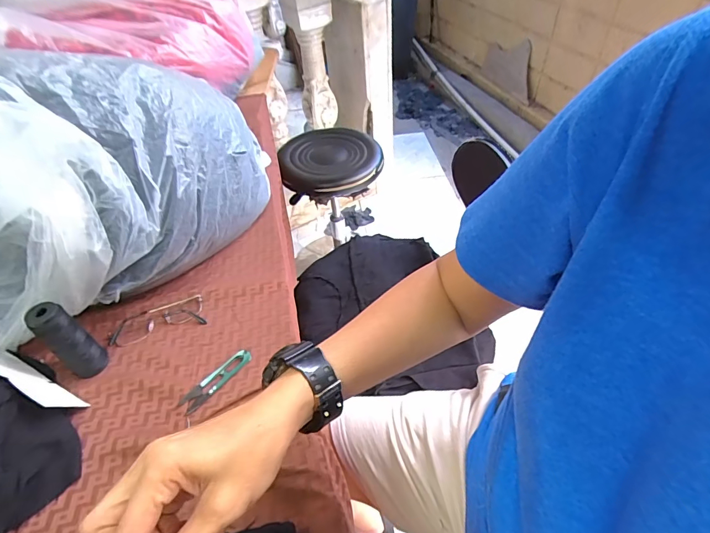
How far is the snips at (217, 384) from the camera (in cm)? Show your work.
Edges: (186, 406), (250, 352)
Actual span ≈ 10.7 cm
Apparent span = √((250 - 186)² + (406 - 352)²) = 84 px
Focal length ≈ 390 px
Depth = focal length × actual span / apparent span = 390 × 10.7 / 84 = 49.7 cm
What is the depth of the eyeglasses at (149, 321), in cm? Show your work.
Edges: (110, 334), (202, 309)
Actual span ≈ 13.6 cm
Apparent span = √((202 - 110)² + (334 - 309)²) = 95 px
Depth = focal length × actual span / apparent span = 390 × 13.6 / 95 = 55.8 cm
